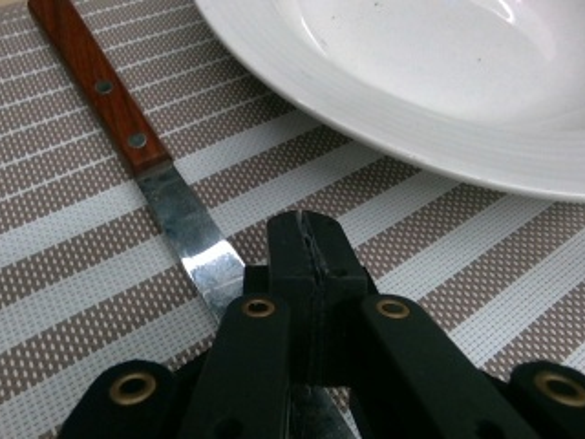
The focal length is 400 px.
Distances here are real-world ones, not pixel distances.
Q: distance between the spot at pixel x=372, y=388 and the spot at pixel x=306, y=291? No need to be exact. 2 cm.
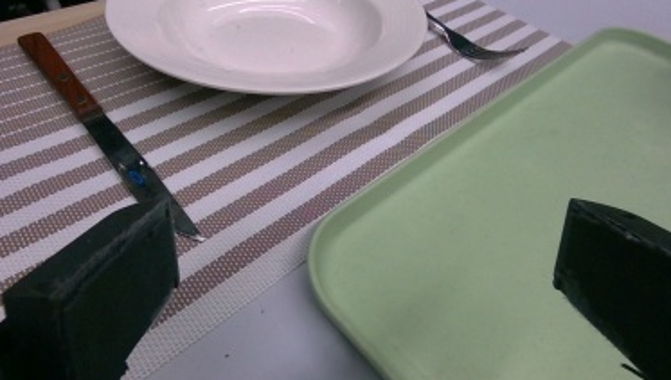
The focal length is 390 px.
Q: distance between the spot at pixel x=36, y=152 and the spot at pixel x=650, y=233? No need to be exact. 25 cm.
